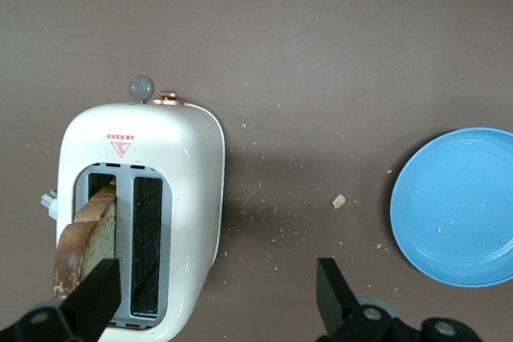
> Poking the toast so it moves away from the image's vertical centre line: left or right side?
Right.
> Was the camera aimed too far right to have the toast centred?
Yes.
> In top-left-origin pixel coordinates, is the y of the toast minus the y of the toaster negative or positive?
Positive.
